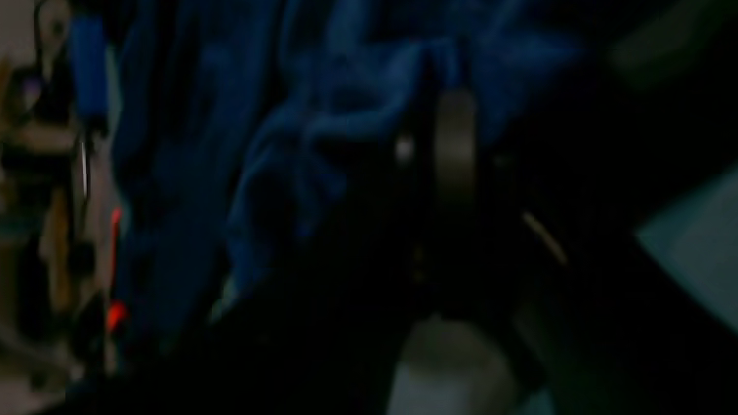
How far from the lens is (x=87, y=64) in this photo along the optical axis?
2.241 ft

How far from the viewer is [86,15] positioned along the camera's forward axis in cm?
67.8

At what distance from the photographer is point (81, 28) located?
67.7 centimetres

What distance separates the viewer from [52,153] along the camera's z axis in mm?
1056
